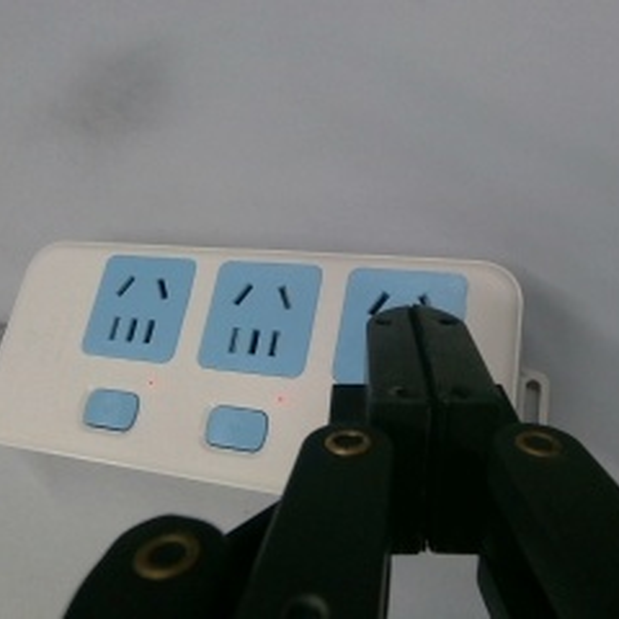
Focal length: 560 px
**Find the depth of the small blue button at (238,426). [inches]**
6.1 inches

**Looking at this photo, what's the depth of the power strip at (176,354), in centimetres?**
16.8 centimetres

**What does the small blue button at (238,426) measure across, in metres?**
0.011 metres

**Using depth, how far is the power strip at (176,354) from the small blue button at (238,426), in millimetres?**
31 millimetres

